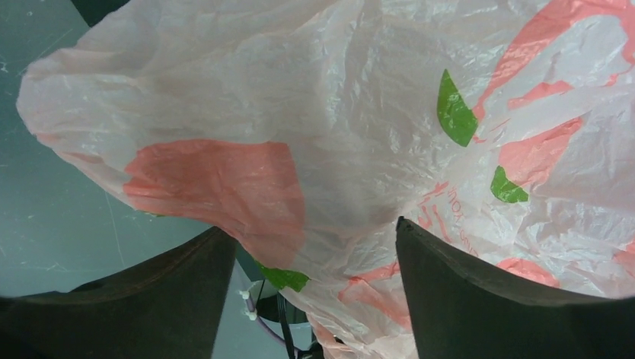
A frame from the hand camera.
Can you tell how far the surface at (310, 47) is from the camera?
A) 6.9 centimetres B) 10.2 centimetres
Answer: B
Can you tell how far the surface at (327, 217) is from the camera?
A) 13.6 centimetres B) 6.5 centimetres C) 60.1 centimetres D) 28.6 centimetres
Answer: A
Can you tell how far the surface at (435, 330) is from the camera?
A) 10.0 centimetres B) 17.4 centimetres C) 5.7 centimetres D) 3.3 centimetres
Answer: A
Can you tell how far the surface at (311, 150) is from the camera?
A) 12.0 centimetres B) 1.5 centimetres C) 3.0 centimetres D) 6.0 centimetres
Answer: A
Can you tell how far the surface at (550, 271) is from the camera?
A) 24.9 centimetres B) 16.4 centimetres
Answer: A
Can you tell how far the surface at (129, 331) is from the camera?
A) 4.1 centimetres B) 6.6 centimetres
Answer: B
